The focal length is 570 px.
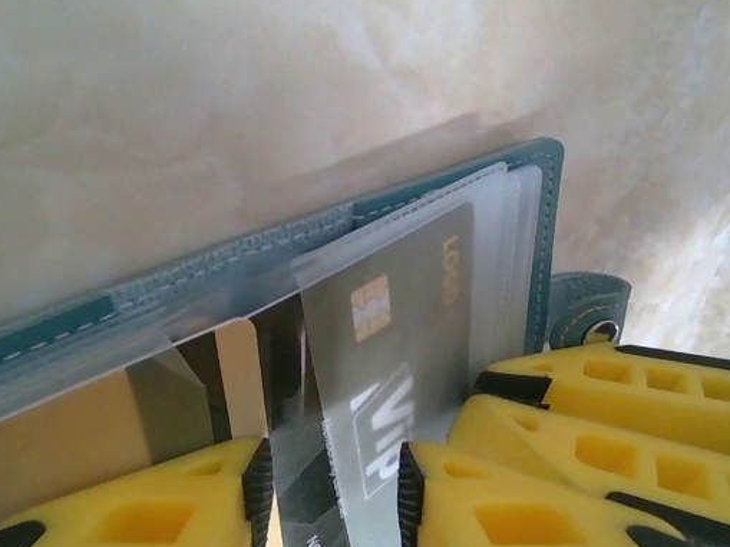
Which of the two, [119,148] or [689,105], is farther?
[689,105]

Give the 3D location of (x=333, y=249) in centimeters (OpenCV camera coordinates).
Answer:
(-0.5, -0.4, 9.2)

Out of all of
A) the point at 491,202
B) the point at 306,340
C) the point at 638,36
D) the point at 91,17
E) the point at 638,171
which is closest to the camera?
the point at 91,17

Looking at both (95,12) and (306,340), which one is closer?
(95,12)

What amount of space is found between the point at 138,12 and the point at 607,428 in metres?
0.11

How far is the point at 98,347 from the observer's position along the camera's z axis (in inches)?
2.77

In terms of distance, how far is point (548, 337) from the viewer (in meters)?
0.15

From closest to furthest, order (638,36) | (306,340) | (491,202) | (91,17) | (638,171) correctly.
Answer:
(91,17) → (306,340) → (491,202) → (638,36) → (638,171)

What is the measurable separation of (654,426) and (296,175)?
3.64 inches

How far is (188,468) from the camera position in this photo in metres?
0.08

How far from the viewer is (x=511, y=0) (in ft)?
0.37

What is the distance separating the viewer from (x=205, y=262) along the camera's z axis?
0.278 feet

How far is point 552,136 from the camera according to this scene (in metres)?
0.14

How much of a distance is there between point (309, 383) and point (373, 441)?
26 millimetres

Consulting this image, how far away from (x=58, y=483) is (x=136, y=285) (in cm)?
2.8

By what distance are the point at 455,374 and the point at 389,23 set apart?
7.3 cm

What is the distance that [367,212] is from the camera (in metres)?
0.10

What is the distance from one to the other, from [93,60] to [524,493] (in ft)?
0.25

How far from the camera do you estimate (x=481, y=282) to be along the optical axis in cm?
12.0

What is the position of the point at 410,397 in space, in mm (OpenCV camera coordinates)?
(9, 25, 117)

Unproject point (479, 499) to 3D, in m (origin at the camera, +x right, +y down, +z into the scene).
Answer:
(0.014, 0.028, 0.072)

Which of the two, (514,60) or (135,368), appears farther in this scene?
(514,60)

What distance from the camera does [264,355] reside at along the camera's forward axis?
0.283ft
